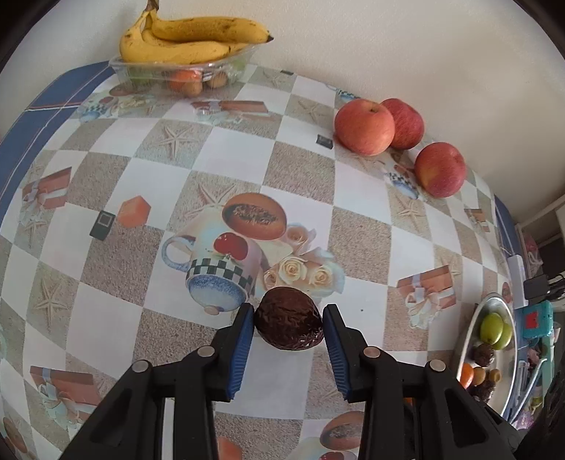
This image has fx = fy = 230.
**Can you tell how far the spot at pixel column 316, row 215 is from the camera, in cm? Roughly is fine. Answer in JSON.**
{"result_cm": 19}

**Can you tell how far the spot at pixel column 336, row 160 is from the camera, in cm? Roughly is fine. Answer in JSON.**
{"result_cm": 23}

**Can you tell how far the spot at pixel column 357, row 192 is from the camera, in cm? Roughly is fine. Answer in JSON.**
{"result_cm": 22}

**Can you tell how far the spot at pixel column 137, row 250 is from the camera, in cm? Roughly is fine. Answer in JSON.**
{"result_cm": 15}

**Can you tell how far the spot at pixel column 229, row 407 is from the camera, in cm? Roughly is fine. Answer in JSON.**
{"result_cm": 12}

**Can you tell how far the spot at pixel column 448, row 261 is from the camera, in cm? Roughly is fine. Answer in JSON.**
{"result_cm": 22}

